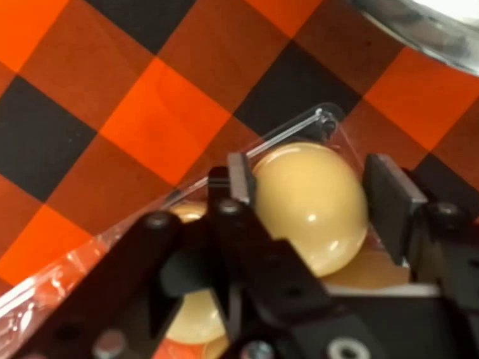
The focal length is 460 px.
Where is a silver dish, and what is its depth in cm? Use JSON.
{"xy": [379, 8], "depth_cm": 11.7}
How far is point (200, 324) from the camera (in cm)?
15.4
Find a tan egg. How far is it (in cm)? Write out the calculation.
Position in the image: (312, 188)
Opposite edges: (272, 150), (354, 257)
Span in pixels = √((354 − 272)² + (257 − 150)²) = 135 px
Real span ≈ 4.5 cm
Depth = focal length × real span / span in pixels = 460 × 4.5 / 135 = 15.3 cm
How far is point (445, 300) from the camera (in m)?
0.094
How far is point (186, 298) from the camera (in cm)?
14.9
